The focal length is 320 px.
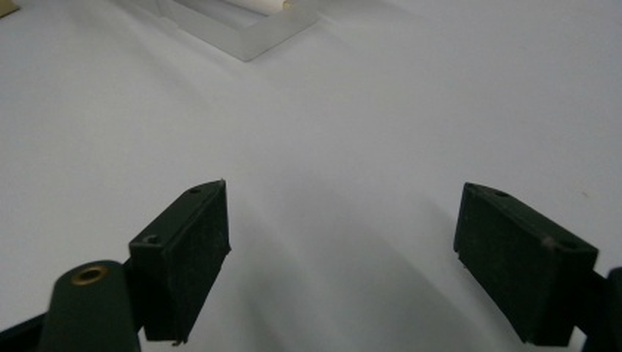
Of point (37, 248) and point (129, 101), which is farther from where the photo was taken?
point (129, 101)

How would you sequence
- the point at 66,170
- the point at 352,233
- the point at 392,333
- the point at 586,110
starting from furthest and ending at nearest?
the point at 586,110, the point at 66,170, the point at 352,233, the point at 392,333

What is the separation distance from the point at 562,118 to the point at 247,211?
160 millimetres

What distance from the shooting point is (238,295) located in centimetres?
10.7

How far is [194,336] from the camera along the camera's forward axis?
0.099 m

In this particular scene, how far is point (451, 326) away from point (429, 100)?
111mm

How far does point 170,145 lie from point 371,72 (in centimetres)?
11.5

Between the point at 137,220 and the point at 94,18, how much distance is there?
0.186m

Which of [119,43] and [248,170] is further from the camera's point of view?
[119,43]

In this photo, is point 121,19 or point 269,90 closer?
point 269,90

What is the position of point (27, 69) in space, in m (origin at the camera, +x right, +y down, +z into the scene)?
(-0.168, -0.063, 0.188)

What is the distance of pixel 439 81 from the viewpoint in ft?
0.580

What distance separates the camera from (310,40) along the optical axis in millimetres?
204

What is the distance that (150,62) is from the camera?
0.192 metres

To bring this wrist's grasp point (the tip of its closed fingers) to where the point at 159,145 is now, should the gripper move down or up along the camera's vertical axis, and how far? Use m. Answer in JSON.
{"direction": "up", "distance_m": 0.021}

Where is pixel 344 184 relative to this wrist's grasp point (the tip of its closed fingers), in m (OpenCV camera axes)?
(0.005, -0.003, 0.022)

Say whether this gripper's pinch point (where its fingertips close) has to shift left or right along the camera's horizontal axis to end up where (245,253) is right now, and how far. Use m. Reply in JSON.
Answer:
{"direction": "left", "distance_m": 0.032}

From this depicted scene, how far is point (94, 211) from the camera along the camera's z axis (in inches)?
5.02

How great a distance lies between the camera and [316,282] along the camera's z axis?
10.9cm

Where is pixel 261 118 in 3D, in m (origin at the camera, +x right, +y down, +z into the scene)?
(-0.024, -0.029, 0.160)

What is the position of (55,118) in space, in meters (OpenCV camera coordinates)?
(-0.131, -0.030, 0.162)

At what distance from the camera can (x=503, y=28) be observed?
0.211m

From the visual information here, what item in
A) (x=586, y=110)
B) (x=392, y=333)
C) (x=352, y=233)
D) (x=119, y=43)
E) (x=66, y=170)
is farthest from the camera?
(x=119, y=43)

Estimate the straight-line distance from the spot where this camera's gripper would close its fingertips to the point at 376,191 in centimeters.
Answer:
2.7

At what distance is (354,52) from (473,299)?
15.1cm

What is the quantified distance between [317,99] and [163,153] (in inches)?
3.18

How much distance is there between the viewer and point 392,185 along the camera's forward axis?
0.134m
